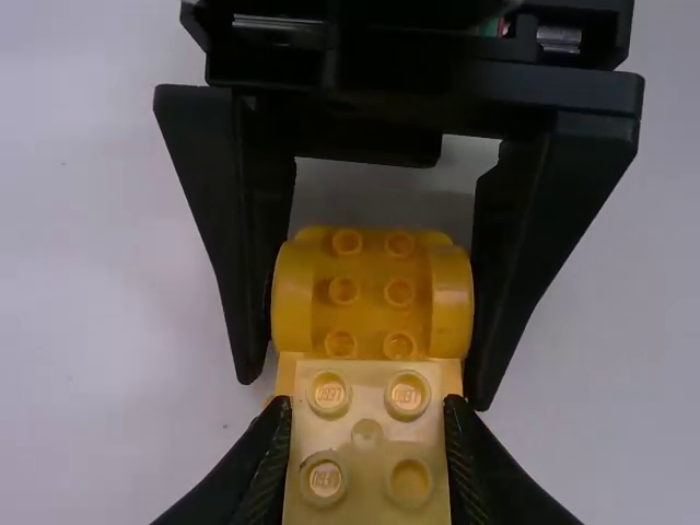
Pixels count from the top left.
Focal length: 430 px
The yellow block located at (361, 294) is approximately 3.2 centimeters in width.
At full length, the yellow block located at (361, 294) measures close to 4.7 centimeters.
The image puts the yellow block located at (361, 294) at a depth of 10.2 centimeters.
